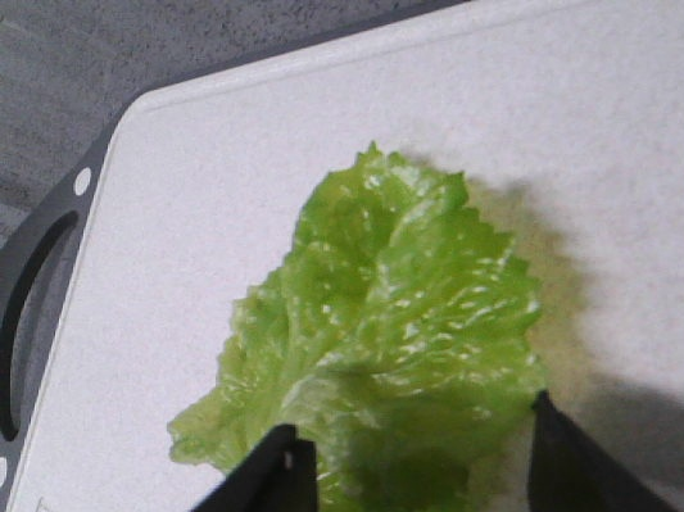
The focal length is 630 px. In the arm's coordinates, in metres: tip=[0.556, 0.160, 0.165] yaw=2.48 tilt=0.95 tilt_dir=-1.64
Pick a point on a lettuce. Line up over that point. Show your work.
Lettuce: at (386, 347)
Where the gripper would land: (440, 469)
Error right in the picture: about -0.010 m
Error up in the picture: about 0.026 m
Picture right, in the arm's axes = (cos(yaw), sin(yaw)) = (cos(2.48), sin(2.48)) = (-0.789, 0.614)
Picture up, in the arm's axes = (-sin(yaw), cos(yaw)) = (-0.614, -0.789)
Move = error right * picture right + error up * picture up = -0.010 * (-0.789, 0.614) + 0.026 * (-0.614, -0.789) = (-0.008, -0.027) m
New position = tip + move = (0.556, 0.160) + (-0.008, -0.027) = (0.548, 0.133) m
Length of the move = sqrt((-0.008)^2 + (-0.027)^2) = 0.028 m
Lined up to begin with (within 0.02 m)? 0.028 >= 0.02, so no
